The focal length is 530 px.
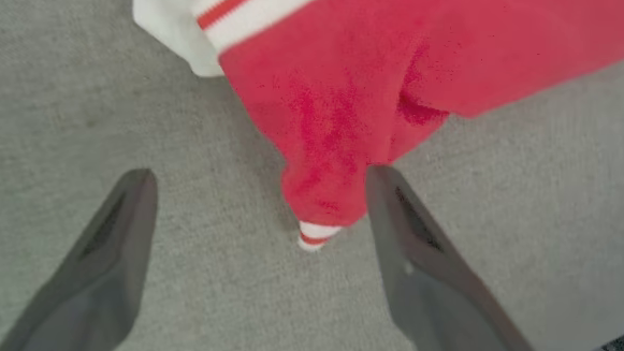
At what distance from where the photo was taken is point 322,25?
139 mm

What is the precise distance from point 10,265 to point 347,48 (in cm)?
12.3

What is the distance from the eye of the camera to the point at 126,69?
163 millimetres

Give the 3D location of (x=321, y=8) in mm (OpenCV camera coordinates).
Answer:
(3, -44, 137)

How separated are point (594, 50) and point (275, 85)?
15.2cm

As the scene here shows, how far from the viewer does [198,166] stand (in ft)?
0.586

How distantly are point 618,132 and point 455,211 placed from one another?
0.092 metres

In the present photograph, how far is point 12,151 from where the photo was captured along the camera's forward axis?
0.509 feet

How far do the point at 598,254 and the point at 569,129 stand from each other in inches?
2.63

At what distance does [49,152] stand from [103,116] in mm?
20

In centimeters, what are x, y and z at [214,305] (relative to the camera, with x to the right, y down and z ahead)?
(-3.5, 4.6, 19.5)

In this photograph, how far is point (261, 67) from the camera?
0.140 metres

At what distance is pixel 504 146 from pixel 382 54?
10.6cm

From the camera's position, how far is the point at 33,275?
16.7cm

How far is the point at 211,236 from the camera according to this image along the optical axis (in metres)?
0.187

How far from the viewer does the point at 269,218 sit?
0.194m

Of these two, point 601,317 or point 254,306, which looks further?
point 601,317

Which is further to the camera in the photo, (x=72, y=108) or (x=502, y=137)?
(x=502, y=137)

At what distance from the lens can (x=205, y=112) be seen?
176mm

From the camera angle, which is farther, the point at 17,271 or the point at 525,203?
the point at 525,203

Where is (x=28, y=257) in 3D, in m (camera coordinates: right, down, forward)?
(-0.089, 0.026, 0.164)
